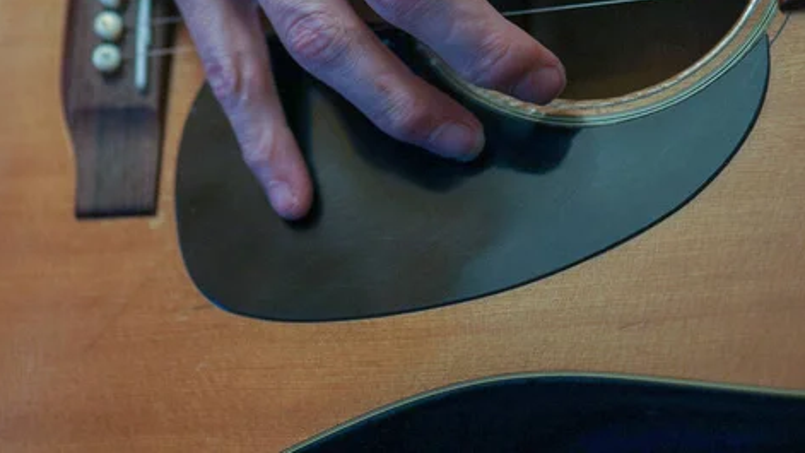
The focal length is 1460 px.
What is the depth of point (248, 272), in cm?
46.8
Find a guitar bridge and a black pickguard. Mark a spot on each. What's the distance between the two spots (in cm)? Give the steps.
Guitar bridge: pixel (113, 72), depth: about 49.8 cm
Black pickguard: pixel (438, 205), depth: about 46.4 cm
Difference in the image plane: about 11.5 cm
Depth difference = 49.8 - 46.4 = 3.4 cm
Total distance = sqrt(difference in the image plane^2 + depth difference^2) = sqrt(11.5^2 + 3.4^2) = 12.0 cm
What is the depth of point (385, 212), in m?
0.468
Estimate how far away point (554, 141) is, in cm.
46.2
